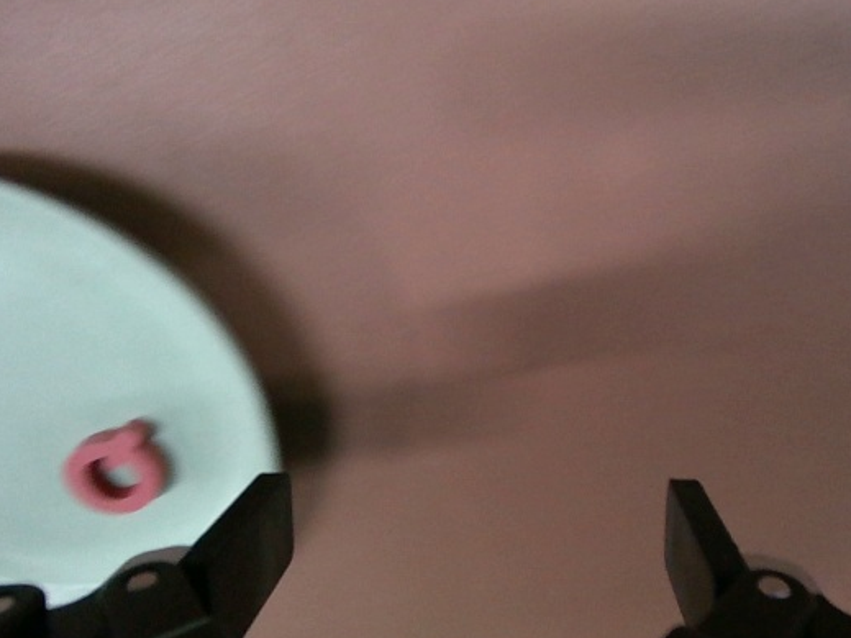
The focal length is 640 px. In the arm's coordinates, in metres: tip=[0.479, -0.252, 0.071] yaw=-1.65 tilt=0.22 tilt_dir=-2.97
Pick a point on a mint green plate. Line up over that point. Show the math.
Mint green plate: pixel (105, 343)
Going straight down, the gripper lands at: (480, 374)
Offset right in the picture ~ -0.132 m
Offset up in the picture ~ 0.020 m
Picture right, in the arm's axes = (cos(yaw), sin(yaw)) = (cos(-1.65), sin(-1.65)) = (-0.079, -0.997)
Picture up, in the arm's axes = (-sin(yaw), cos(yaw)) = (0.997, -0.079)
Move = offset right * picture right + offset up * picture up = -0.132 * (-0.079, -0.997) + 0.020 * (0.997, -0.079) = (0.030, 0.130) m
Target = tip + move = (0.479, -0.252) + (0.030, 0.130) = (0.509, -0.122) m
Length of the move = sqrt(0.030**2 + 0.130**2) = 0.133 m
Lined up already (within 0.02 m)? 0.133 >= 0.02, so no
